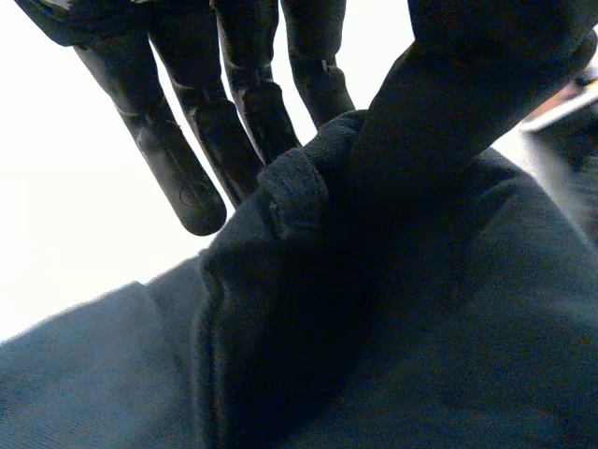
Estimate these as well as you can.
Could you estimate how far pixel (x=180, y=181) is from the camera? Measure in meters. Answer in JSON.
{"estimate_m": 0.129}
